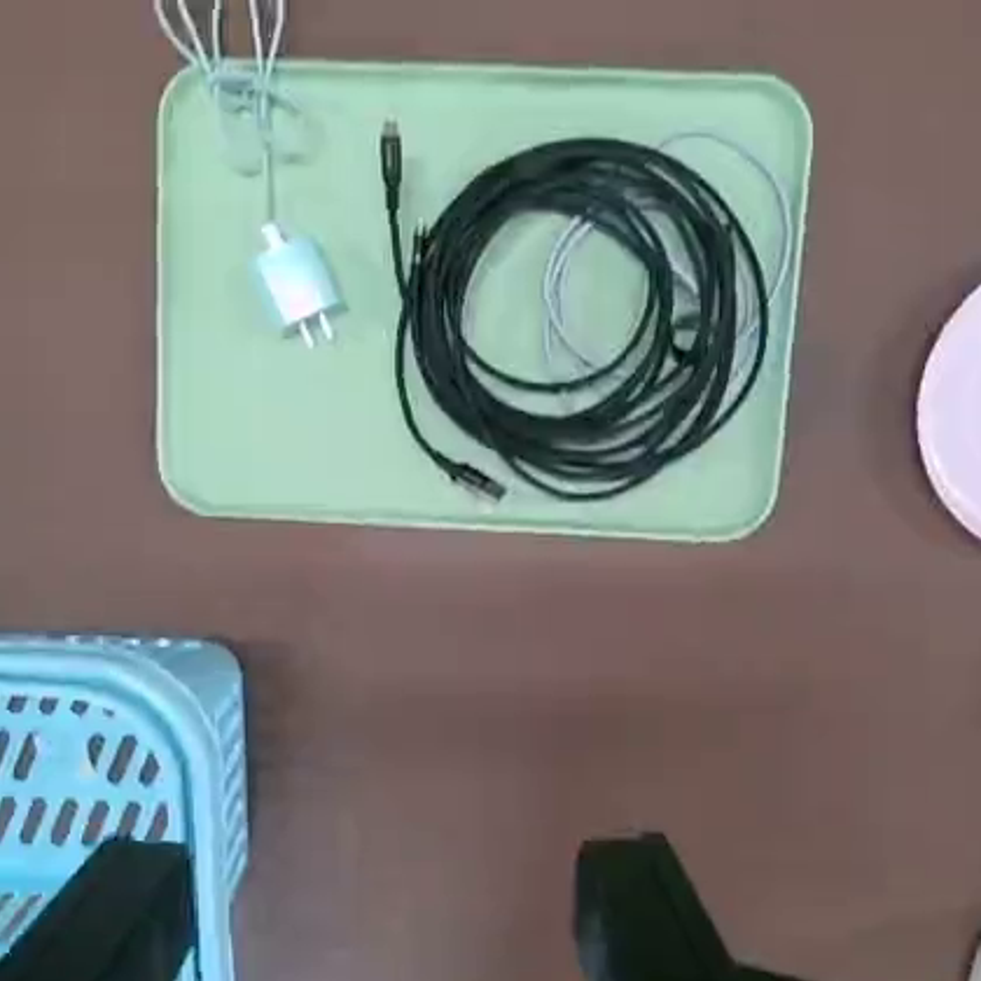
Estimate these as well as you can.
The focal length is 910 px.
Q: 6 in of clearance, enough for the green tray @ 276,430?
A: No.
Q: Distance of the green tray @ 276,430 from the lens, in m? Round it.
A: 0.56 m.
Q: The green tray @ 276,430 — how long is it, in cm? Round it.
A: 38 cm.
